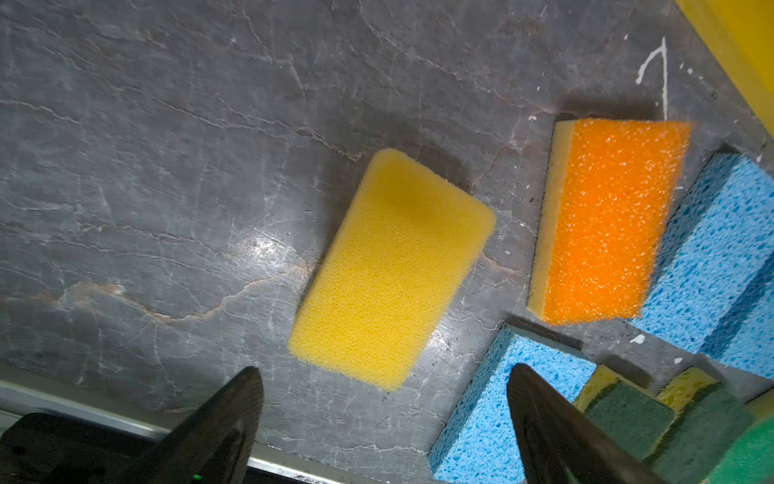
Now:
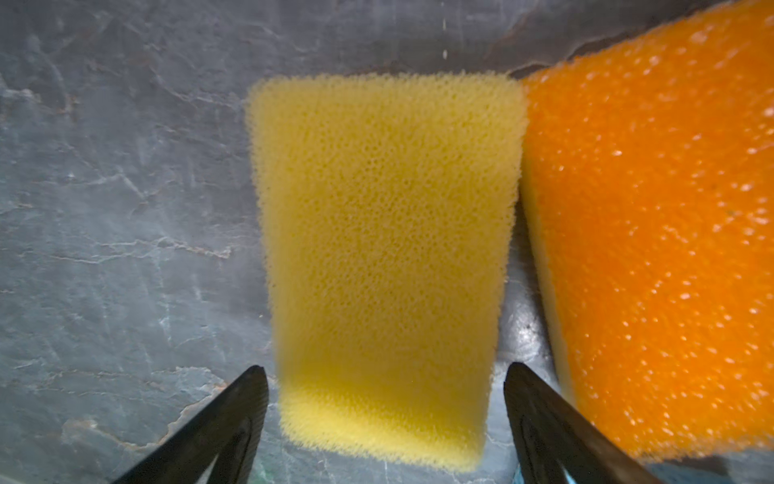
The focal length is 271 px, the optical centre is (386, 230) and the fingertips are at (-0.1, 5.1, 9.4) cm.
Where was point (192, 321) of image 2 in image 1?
[298, 204]
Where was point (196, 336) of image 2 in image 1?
[296, 218]
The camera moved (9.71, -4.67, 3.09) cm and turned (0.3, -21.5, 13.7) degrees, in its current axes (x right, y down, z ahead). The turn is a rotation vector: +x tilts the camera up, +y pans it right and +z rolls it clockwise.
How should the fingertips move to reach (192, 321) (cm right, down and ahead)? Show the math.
In image 1: (298, 204)
Lens distortion: small
With the camera's turn undone = (298, 204) rotated by (-0.3, 21.5, -13.7) degrees = (398, 215)
Shift in x = 398 − 192 = 206 px
Pixels from centre = 398 − 386 = 12 px
Depth = (focal length × move right − pixels from centre × move ahead) ÷ shift = (271 × 9.71 − 12 × 3.09) ÷ 206 = (2631.41 − 37.08) ÷ 206 = 2594.33 ÷ 206 = 12.6 cm
Right of the camera ≈ -9.0 cm
Down from the camera ≈ 4.0 cm
From the fingertips = (right, down, depth) − fingertips = (-9.0, 4.0, 12.6) − (-0.1, 5.1, 9.4) = (-8.9, -1.1, 3.2) cm
Between the fingers? no
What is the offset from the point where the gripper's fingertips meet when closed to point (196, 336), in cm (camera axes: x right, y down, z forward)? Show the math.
In image 1: (296, 218)
Lens distortion: small
With the camera's turn undone = (296, 218) rotated by (-0.3, 21.5, -13.7) degrees = (400, 229)
Shift in x = 400 − 196 = 204 px
Pixels from centre = 400 − 386 = 14 px
Depth = (focal length × move right − pixels from centre × move ahead) ÷ shift = (271 × 9.71 − 14 × 3.09) ÷ 204 = (2631.41 − 43.26) ÷ 204 = 2588.15 ÷ 204 = 12.7 cm
Right of the camera ≈ -8.9 cm
Down from the camera ≈ 4.7 cm
From the fingertips = (right, down, depth) − fingertips = (-8.9, 4.7, 12.7) − (-0.1, 5.1, 9.4) = (-8.8, -0.4, 3.3) cm
Between the fingers? no
